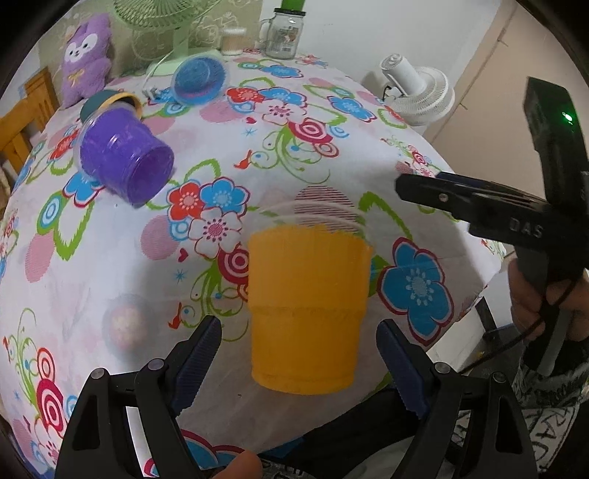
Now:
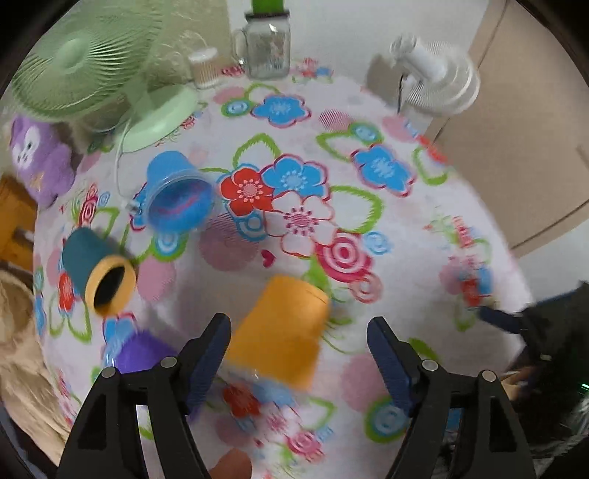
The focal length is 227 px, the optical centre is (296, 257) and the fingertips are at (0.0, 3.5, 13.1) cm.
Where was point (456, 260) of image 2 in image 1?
[411, 166]
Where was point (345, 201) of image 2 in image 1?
[317, 111]
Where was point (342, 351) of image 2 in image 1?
[300, 178]
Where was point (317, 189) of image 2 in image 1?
[297, 102]
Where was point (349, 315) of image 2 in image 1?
[310, 158]
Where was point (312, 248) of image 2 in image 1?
[286, 122]
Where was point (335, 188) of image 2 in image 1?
[311, 104]
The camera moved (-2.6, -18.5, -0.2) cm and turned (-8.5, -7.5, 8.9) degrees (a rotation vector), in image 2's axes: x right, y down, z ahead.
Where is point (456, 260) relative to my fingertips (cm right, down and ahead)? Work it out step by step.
Match in image 1: (411, 166)
Lens distortion: too large to triangulate
Depth by eye ≈ 21.5 cm
Right of the camera ≈ 18.4 cm
Down from the camera ≈ 0.4 cm
Offset = (right, down, depth) - fingertips = (18.4, 0.4, 21.5) - (0.0, 3.5, 13.1) = (18.4, -3.1, 8.4) cm
Between the fingers? no
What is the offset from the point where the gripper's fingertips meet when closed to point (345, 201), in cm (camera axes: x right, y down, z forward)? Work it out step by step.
Match in image 1: (317, 111)
Lens distortion: too large to triangulate
Depth by eye ≈ 23.2 cm
Right of the camera ≈ 5.2 cm
Down from the camera ≈ -5.9 cm
Offset = (right, down, depth) - fingertips = (5.2, -5.9, 23.2) - (0.0, 3.5, 13.1) = (5.2, -9.4, 10.1) cm
Between the fingers? no
